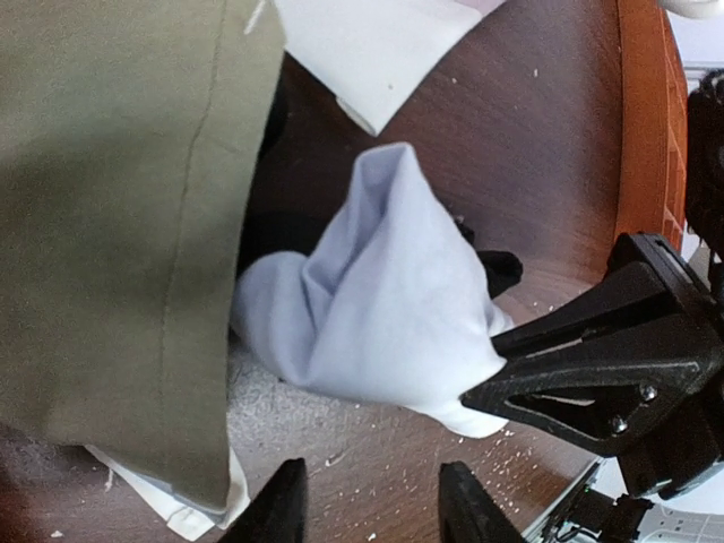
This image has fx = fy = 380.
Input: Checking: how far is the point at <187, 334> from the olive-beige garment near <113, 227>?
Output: 2.4 centimetres
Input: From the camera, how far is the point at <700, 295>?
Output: 10.2 centimetres
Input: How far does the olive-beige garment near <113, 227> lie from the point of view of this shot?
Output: 5.1 centimetres
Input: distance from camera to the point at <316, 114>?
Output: 10.5 centimetres
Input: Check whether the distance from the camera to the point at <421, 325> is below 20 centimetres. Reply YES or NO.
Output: YES
